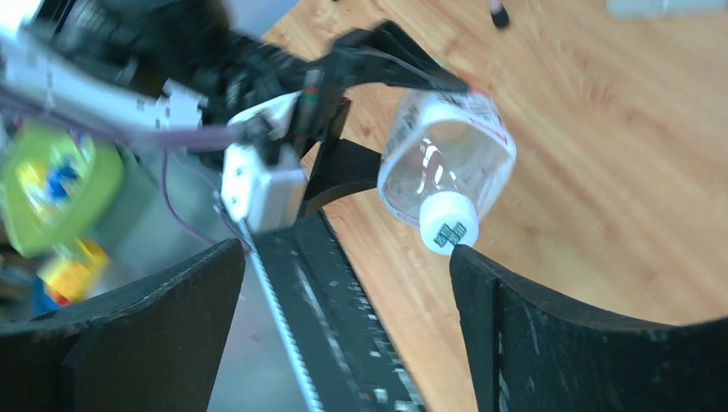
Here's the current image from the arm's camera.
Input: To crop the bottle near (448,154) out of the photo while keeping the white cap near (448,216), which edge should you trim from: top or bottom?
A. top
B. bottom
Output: A
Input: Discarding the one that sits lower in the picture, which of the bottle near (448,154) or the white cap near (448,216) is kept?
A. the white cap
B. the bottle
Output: B
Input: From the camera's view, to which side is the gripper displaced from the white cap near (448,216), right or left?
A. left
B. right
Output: A
